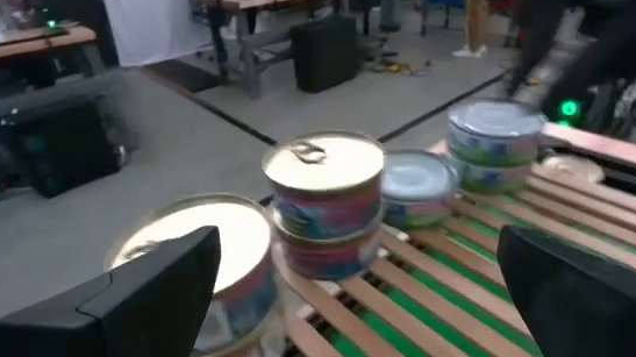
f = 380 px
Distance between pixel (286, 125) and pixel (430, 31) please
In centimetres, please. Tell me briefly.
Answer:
Pixel (430, 31) lies at a distance from pixel (286, 125) of about 299.7 cm.
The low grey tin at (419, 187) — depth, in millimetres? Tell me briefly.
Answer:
In camera coordinates, the low grey tin at (419, 187) has a depth of 319 mm.
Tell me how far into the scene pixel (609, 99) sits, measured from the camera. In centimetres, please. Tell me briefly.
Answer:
Relative to the camera, pixel (609, 99) sits at a depth of 146.0 cm.
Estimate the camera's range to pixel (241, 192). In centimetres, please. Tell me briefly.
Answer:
From the lens, pixel (241, 192) is about 226.0 cm away.
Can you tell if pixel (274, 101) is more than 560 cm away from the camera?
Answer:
No
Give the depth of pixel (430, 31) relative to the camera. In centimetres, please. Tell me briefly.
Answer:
Along the camera's viewing axis, pixel (430, 31) is 489.1 cm out.
